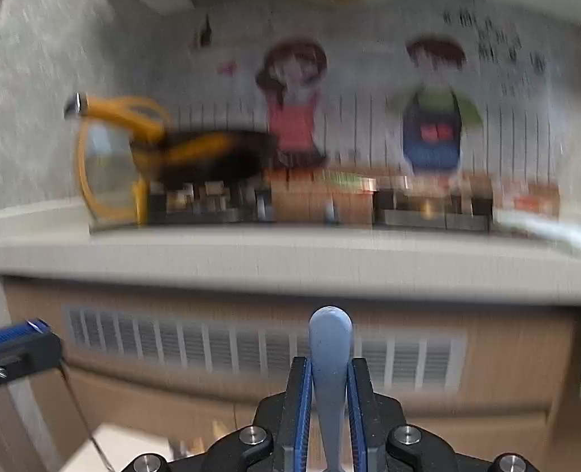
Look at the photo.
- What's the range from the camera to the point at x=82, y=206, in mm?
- Around 737 millimeters.
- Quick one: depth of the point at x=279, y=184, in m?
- Close to 0.942 meters.
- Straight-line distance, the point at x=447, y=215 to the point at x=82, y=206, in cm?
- Around 80.3 centimeters.
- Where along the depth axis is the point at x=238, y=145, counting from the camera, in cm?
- The depth is 58.7 centimeters.
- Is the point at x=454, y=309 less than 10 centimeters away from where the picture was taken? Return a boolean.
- False
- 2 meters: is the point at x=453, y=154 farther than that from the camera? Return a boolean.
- False
